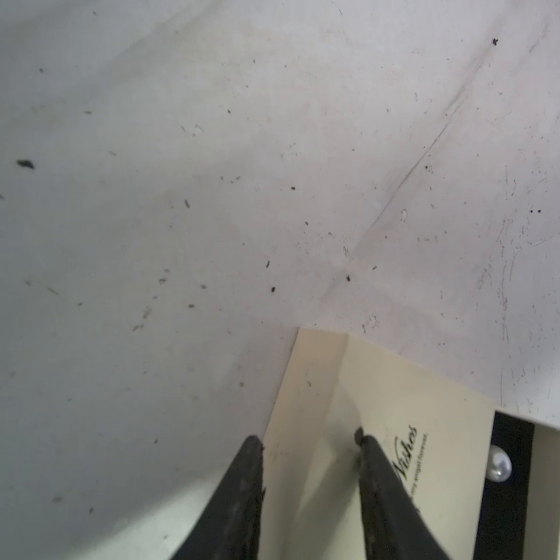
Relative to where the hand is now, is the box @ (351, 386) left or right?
right

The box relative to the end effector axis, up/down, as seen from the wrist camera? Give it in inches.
up: 0.6

